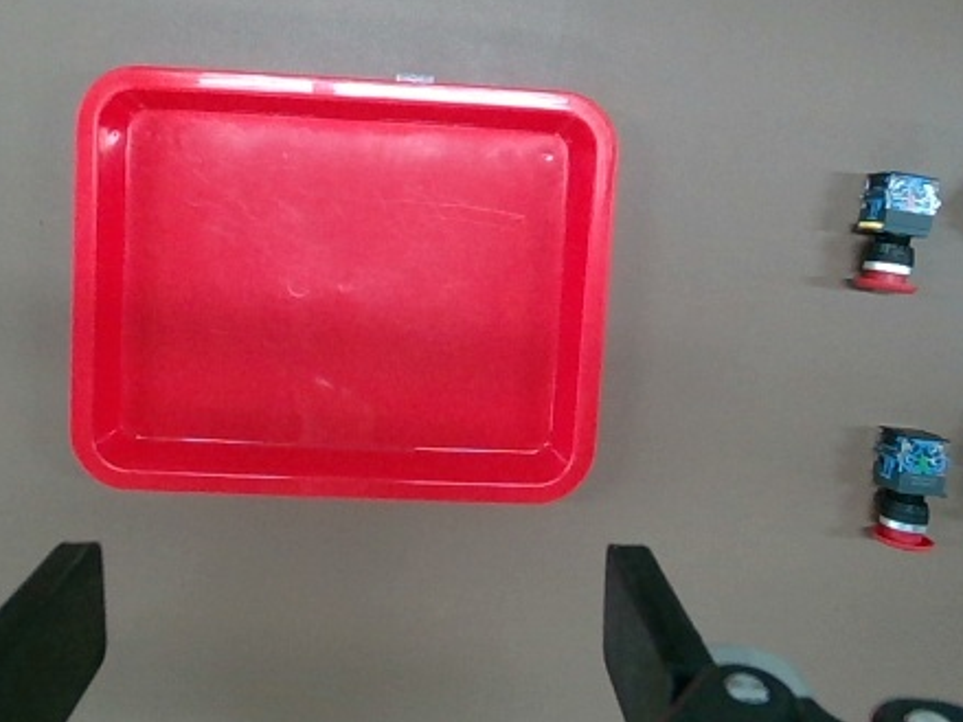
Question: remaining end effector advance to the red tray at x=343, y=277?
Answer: The red tray at x=343, y=277: 39.5 centimeters.

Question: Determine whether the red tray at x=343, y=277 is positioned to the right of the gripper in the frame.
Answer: No

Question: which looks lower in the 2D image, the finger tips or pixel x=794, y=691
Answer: In the 2D image, pixel x=794, y=691 appears lower than the finger tips.

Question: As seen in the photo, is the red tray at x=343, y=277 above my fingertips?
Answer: Yes.

